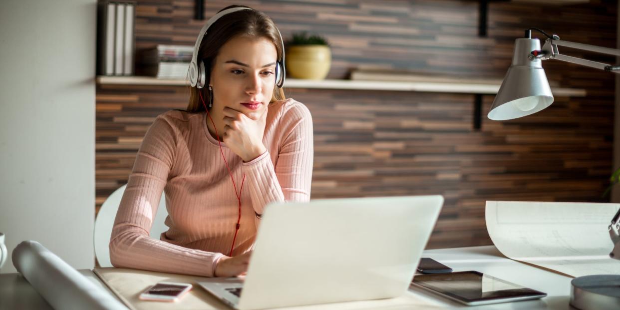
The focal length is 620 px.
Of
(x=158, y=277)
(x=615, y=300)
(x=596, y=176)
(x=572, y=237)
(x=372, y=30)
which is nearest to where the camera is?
(x=615, y=300)

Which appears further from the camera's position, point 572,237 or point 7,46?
point 7,46

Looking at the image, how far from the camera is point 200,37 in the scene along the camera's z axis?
1.48 metres

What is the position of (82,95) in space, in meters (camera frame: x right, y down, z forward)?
(-0.86, -0.22, 2.35)

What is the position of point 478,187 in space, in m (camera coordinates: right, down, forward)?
(0.84, 0.16, 3.09)

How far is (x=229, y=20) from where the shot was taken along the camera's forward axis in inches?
58.1

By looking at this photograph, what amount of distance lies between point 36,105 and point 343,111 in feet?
4.16

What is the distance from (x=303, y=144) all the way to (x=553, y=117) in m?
2.09

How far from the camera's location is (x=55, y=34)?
7.54ft

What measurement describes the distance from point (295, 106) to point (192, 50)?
820 millimetres

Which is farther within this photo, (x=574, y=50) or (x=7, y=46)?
(x=574, y=50)

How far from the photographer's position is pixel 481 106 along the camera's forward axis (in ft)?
9.97

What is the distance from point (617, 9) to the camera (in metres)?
3.28

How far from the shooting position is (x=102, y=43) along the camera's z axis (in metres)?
2.33

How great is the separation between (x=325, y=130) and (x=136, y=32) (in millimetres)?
904

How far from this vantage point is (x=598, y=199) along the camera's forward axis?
333cm

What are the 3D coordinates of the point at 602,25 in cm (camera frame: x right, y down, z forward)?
(154, -68, 327)

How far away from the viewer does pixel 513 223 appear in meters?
1.45

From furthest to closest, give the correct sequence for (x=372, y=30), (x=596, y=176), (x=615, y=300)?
1. (x=596, y=176)
2. (x=372, y=30)
3. (x=615, y=300)

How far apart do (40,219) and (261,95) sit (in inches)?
51.2

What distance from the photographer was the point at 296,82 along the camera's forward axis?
2523mm

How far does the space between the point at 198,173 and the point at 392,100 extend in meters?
1.54

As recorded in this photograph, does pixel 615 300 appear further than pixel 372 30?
No
